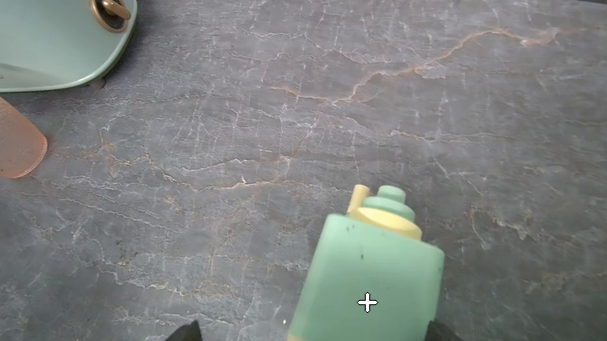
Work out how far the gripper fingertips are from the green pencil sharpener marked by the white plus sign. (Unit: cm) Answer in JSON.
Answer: {"estimate_cm": 2.3}
